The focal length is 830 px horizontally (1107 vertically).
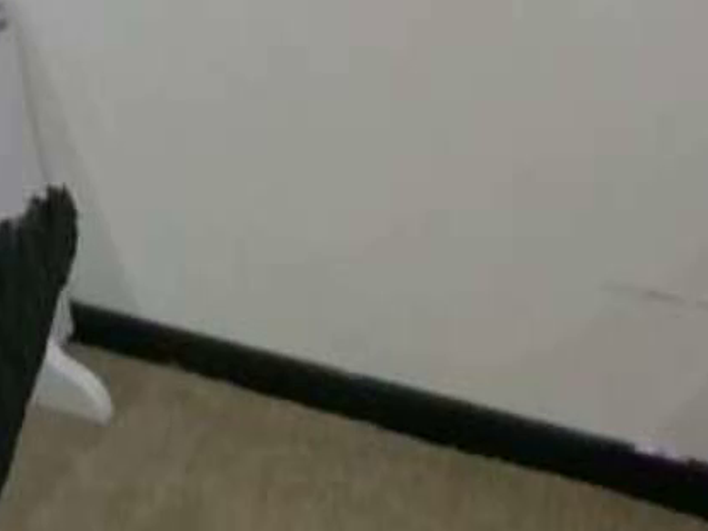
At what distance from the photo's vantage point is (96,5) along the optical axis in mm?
1034

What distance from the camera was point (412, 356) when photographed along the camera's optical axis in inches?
40.91

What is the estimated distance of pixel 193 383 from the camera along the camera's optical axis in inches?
45.98

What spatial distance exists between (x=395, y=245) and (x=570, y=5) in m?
0.300

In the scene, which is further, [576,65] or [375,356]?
[375,356]

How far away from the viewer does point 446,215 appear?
37.10 inches

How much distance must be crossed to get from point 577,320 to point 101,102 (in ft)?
2.087

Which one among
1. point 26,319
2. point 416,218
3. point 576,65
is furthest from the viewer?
point 416,218

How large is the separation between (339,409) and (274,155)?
10.66 inches

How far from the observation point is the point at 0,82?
41.77 inches

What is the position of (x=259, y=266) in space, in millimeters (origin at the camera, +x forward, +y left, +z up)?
(1083, 124, 1)

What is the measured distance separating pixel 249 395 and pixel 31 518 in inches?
11.70

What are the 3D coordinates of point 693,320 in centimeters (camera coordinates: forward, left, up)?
(87.2, -35.3, -4.2)

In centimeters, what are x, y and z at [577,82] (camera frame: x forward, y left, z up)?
(82.6, -22.2, 13.8)

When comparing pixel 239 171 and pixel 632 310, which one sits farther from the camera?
pixel 239 171

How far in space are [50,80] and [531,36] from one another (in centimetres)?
65.1

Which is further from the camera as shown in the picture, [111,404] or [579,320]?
[111,404]

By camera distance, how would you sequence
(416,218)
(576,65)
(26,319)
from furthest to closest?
1. (416,218)
2. (576,65)
3. (26,319)

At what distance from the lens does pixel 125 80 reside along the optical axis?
1.059 m

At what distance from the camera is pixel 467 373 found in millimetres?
1014

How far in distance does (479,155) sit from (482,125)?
0.090 feet

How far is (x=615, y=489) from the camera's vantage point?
98.5 cm

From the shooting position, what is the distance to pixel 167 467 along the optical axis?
105.5 cm
